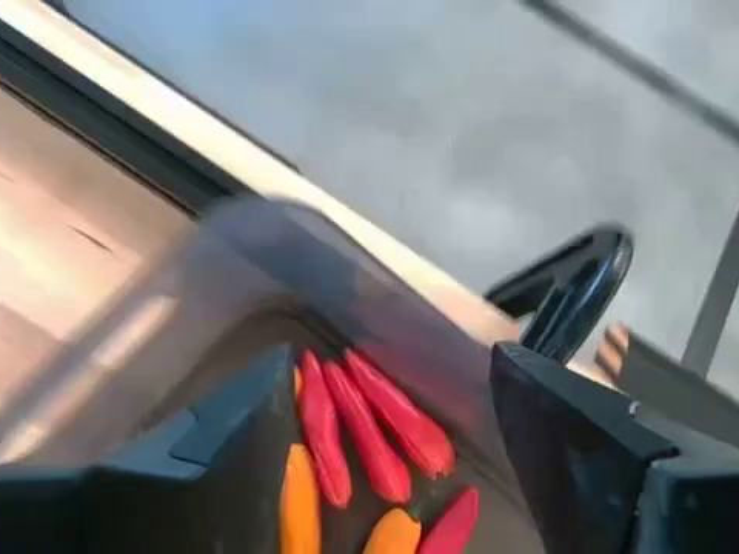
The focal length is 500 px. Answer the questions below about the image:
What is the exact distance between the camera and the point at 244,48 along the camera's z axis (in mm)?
1269

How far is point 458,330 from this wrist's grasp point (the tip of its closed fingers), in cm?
8.5

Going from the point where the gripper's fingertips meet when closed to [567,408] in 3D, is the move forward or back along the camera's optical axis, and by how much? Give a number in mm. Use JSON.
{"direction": "back", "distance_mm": 33}

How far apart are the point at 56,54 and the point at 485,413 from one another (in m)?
0.23

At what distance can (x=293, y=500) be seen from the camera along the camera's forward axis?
0.573 feet

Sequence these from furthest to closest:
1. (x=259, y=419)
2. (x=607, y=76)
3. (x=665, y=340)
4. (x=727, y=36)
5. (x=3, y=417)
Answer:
(x=727, y=36) → (x=607, y=76) → (x=665, y=340) → (x=3, y=417) → (x=259, y=419)

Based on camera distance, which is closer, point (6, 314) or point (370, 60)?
point (6, 314)

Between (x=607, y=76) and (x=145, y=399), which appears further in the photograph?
(x=607, y=76)

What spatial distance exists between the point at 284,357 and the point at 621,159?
4.948 ft

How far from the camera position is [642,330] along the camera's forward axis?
1238 mm

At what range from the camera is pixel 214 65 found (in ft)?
4.07

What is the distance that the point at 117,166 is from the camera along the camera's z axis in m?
0.21

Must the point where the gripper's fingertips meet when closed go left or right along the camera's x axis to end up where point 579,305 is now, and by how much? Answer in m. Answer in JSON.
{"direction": "right", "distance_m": 0.069}

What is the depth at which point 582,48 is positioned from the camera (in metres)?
1.48

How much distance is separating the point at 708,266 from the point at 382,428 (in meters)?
1.45

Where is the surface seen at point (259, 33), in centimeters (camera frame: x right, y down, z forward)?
(-28.9, -63.7, 129.1)

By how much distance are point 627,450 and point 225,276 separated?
17.1 centimetres

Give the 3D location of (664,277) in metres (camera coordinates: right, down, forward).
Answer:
(0.756, 0.002, 1.295)

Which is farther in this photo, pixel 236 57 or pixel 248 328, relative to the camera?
pixel 236 57

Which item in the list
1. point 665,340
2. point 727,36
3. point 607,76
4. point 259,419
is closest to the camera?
point 259,419

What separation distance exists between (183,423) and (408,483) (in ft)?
0.45

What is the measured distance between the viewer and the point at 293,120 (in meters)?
1.23

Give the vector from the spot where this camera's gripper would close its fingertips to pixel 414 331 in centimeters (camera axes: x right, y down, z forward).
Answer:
(1.0, 0.2, 8.4)

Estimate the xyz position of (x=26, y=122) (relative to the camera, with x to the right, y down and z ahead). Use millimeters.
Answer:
(-147, -66, 208)

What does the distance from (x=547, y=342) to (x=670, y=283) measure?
131.8 centimetres

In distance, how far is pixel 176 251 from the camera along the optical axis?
0.20 m

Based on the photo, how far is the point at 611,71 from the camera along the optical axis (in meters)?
1.48
